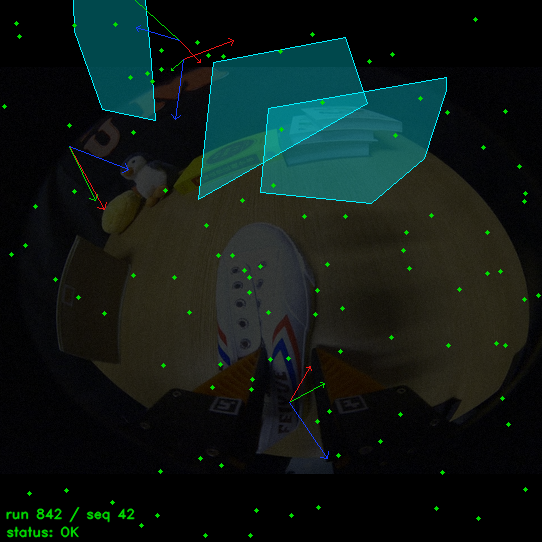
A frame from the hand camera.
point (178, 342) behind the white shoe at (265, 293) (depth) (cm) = 5.6
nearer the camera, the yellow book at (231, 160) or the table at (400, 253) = table
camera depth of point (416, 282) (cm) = 13.0
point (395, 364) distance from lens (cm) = 10.6
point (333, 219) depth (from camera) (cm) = 19.8
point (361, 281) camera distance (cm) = 15.3
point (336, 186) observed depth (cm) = 22.6
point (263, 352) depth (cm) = 13.2
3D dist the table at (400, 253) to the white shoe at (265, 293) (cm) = 13.7
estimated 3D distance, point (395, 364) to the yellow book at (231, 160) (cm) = 45.3
